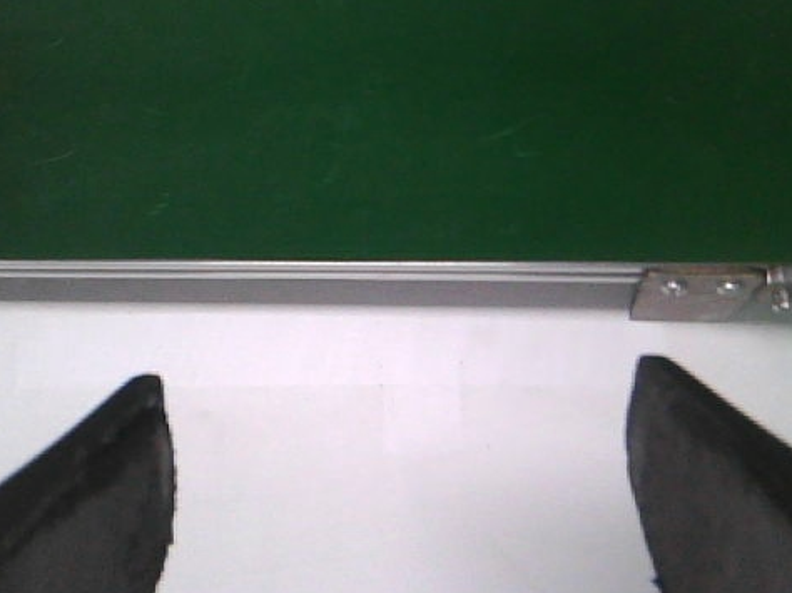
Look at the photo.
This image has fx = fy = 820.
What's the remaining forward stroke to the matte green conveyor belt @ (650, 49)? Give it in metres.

0.170 metres

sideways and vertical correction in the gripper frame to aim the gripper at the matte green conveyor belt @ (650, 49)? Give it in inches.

3.1 inches right / 1.0 inches up

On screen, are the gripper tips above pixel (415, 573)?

yes

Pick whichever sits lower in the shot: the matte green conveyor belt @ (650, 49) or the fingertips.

the fingertips

